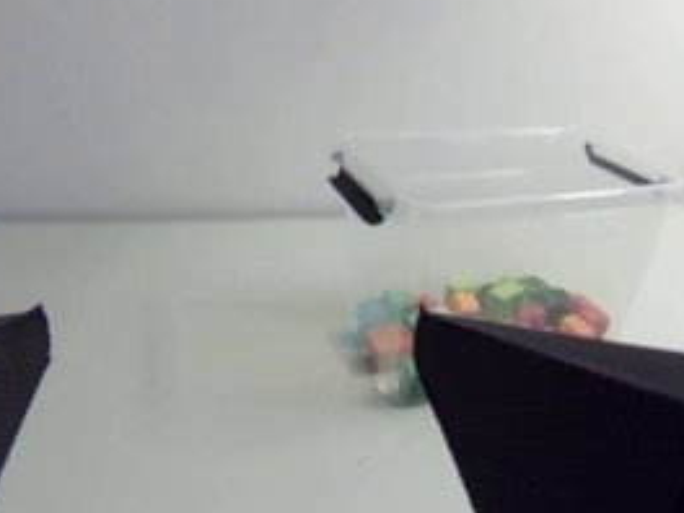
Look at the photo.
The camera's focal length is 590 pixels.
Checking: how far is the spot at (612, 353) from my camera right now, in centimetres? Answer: 7.2 cm
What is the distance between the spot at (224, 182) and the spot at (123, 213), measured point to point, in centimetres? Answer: 14.9 cm
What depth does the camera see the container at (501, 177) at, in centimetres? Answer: 57.6 cm
